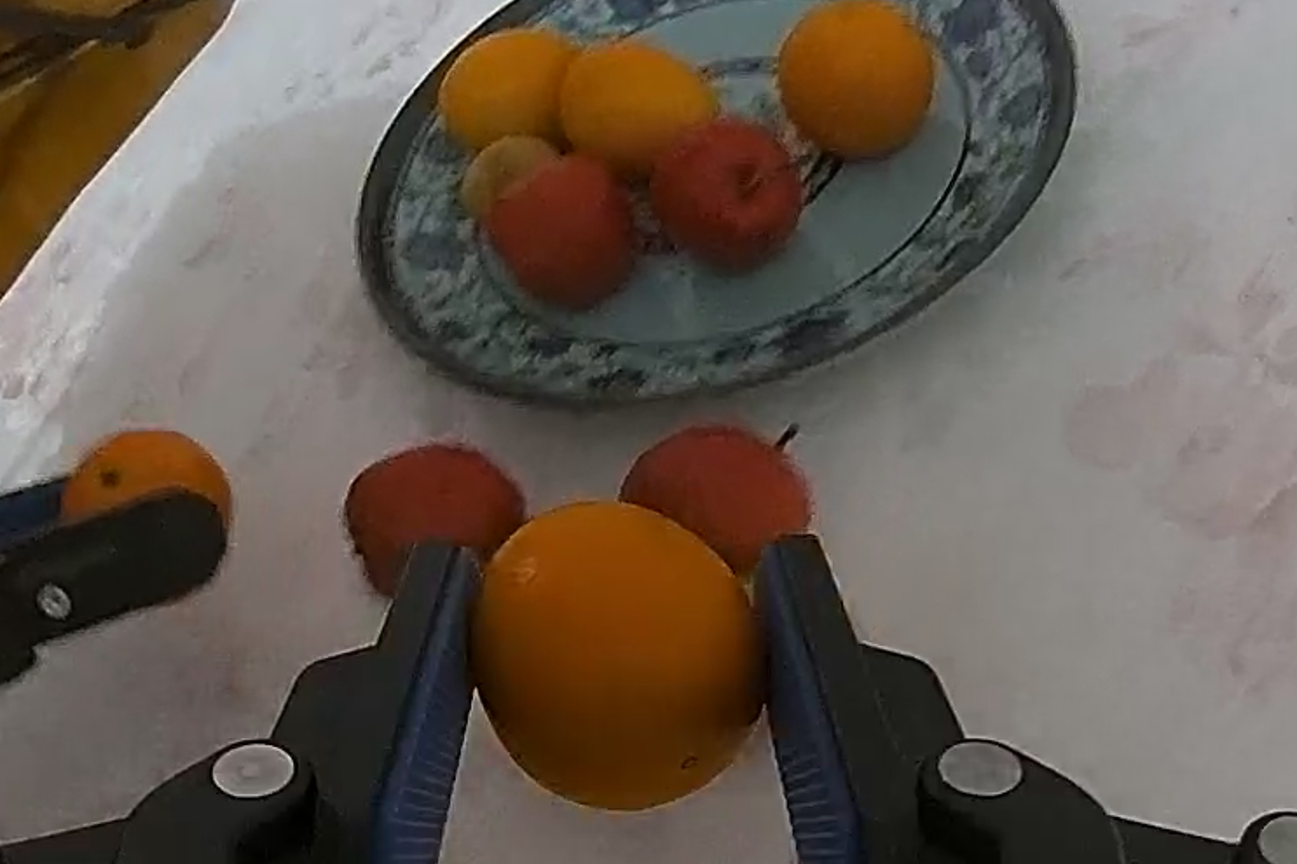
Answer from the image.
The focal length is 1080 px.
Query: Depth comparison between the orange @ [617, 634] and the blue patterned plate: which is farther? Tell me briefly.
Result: The blue patterned plate is further away.
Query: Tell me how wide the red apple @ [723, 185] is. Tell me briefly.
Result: About 3.1cm.
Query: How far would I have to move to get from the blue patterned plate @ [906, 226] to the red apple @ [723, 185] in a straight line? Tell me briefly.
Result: It comes to 4.0cm.
